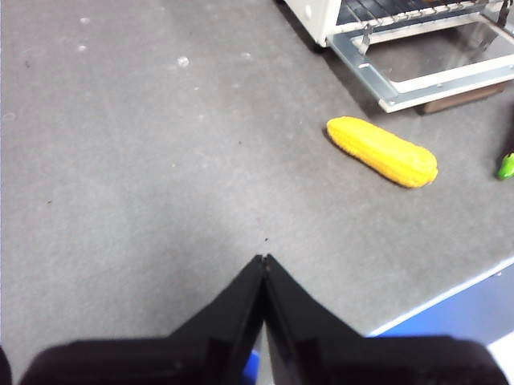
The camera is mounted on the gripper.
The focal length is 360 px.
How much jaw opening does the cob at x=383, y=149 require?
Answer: Something like 4.4 cm.
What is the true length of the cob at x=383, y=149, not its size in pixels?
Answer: Roughly 13.4 cm.
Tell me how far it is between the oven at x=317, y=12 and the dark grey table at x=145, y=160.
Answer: Approximately 30.7 cm.
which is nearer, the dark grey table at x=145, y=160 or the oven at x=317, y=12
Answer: I'd say the dark grey table.
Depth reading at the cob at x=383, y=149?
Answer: Looks like 40.6 cm.
